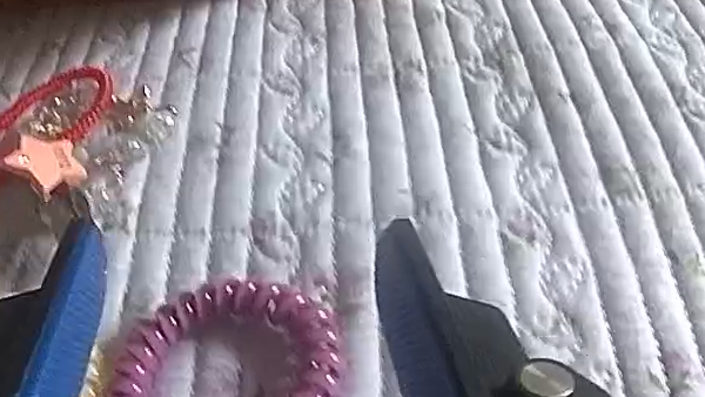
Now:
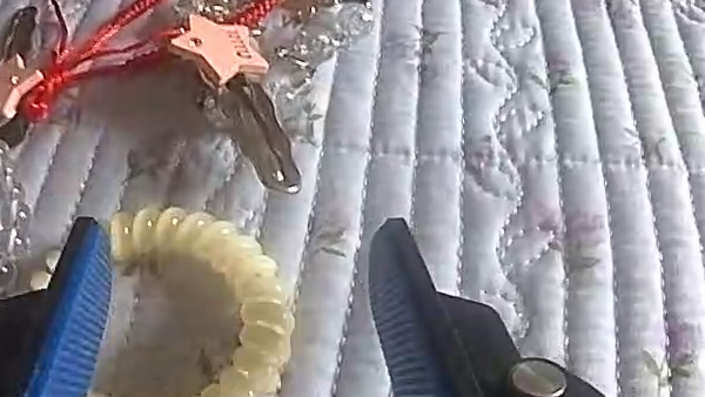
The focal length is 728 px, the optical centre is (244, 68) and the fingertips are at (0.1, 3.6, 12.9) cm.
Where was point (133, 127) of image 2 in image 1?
out of view
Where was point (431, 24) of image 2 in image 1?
[231, 119]
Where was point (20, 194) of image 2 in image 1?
out of view
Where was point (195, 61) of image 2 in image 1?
[25, 176]
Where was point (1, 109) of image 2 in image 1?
out of view
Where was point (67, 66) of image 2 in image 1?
out of view
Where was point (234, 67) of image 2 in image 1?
[56, 177]
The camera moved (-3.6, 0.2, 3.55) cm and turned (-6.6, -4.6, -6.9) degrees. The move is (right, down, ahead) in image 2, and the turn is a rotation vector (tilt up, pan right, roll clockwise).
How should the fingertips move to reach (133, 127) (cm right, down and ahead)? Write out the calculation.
Match in image 1: out of view, so can't triangulate
Estimated depth ≈ 17.9 cm
Right of the camera = (x − centre x) × depth ÷ focal length = (133 − 244) × 17.9 ÷ 728 = -2.7 cm
Down from the camera = (y − centre y) × depth ÷ focal length = (127 − 68) × 17.9 ÷ 728 = 1.5 cm
Offset = (right, down, depth) − fingertips = (-2.7, 1.5, 17.9) − (0.1, 3.6, 12.9) = (-2.8, -2.1, 5.0) cm
Would the fingertips close on that exact spot? no
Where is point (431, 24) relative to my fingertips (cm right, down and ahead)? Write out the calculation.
Match in image 1: (231, 119)
Lens distortion: small
Corrected for the turn = (231, 119) rotated by (6.6, 4.6, 6.9) degrees = (288, 37)
Parallax in x = 288 − 431 = -143 px
Pixels from centre = 288 − 244 = 44 px
Depth = (focal length × move right − pixels from centre × move ahead) ÷ parallax = (728 × (-3.6) − 44 × 3.55) ÷ (-143) = (-2620.8 − 156.2) ÷ (-143) = -2777 ÷ (-143) = 19.4 cm
Right of the camera = (x − centre x) × depth ÷ focal length = (431 − 244) × 19.4 ÷ 728 = 5.0 cm
Down from the camera = (y − centre y) × depth ÷ focal length = (24 − 68) × 19.4 ÷ 728 = -1.2 cm
Offset = (right, down, depth) − fingertips = (5.0, -1.2, 19.4) − (0.1, 3.6, 12.9) = (4.9, -4.8, 6.5) cm
Would the fingertips close on that exact spot? no
